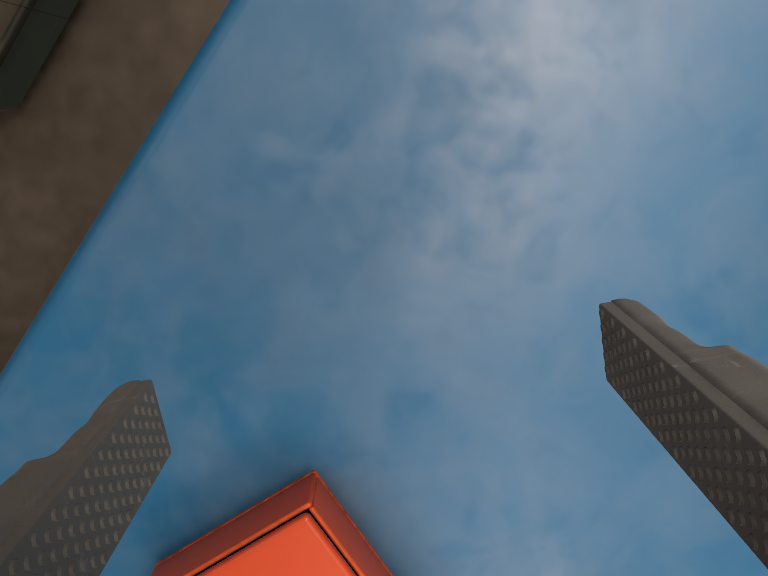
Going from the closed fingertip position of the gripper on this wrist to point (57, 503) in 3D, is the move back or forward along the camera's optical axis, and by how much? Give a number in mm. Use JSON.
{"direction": "back", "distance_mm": 63}

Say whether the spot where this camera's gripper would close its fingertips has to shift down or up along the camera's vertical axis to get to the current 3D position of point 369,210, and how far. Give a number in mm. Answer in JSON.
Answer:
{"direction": "up", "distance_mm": 66}

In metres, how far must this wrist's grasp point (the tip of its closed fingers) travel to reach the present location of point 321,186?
0.171

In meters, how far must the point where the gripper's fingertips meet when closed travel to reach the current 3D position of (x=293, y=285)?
0.170

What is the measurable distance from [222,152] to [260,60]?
4.8cm

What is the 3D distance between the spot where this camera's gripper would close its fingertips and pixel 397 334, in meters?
0.169

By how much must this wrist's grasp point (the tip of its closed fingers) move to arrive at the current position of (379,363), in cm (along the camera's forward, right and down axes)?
(17.3, -0.1, 1.4)

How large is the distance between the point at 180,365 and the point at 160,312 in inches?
1.20

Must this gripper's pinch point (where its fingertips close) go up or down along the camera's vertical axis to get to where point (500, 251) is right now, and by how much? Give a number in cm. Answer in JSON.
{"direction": "up", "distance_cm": 4.5}

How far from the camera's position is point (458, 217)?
0.360 m

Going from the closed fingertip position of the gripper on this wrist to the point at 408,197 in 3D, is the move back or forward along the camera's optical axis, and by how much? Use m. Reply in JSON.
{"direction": "forward", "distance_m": 0.151}

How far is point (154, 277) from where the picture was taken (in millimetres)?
366

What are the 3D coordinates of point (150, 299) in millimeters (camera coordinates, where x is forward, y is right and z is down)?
(369, -121, 6)

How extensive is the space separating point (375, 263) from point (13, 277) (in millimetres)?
964

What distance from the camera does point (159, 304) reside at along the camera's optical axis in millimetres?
370

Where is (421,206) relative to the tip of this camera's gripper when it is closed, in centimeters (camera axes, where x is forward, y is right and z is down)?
(15.2, 2.0, -6.7)

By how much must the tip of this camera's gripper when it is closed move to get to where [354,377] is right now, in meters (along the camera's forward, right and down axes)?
(0.175, -0.015, 0.021)

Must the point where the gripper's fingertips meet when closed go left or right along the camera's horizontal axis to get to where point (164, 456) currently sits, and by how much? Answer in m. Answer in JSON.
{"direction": "left", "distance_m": 0.062}

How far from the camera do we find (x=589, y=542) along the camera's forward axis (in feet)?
1.341

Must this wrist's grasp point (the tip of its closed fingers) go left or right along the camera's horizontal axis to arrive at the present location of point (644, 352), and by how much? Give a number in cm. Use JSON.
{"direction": "right", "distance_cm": 6.2}
